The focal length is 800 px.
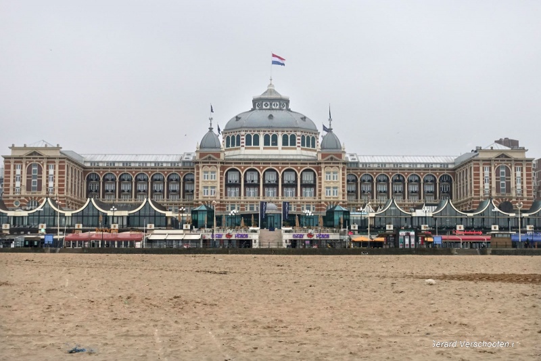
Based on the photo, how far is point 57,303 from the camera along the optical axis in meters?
34.5

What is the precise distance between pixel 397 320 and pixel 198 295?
11172mm

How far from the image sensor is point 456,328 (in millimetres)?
28734

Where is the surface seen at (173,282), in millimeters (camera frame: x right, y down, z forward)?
(-5456, 5742, 45125)

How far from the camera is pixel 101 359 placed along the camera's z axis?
78.8 feet

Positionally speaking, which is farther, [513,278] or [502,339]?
[513,278]

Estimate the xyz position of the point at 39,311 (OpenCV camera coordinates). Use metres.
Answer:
(-9.18, 5.21, 31.89)

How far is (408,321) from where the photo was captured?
3042 centimetres

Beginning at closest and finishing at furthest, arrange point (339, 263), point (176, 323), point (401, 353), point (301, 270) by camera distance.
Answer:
point (401, 353) → point (176, 323) → point (301, 270) → point (339, 263)

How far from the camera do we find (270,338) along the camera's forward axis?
89.2 ft

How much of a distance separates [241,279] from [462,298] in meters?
15.5

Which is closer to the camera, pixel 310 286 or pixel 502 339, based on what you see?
pixel 502 339

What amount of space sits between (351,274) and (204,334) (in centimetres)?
2663

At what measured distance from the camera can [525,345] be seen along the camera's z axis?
1001 inches

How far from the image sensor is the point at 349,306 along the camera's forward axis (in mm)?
34406

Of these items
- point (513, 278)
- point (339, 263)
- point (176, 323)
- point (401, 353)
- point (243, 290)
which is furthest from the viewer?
point (339, 263)

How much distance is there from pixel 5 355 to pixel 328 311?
1360 cm

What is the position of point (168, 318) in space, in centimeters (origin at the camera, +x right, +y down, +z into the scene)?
(-397, 534, 3106)

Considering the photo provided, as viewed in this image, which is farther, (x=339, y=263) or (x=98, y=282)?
(x=339, y=263)

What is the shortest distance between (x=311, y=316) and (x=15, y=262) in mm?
40729

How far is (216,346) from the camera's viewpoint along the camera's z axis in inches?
1024

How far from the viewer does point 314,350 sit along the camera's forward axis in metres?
25.4

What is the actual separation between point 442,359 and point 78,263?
47.4 metres
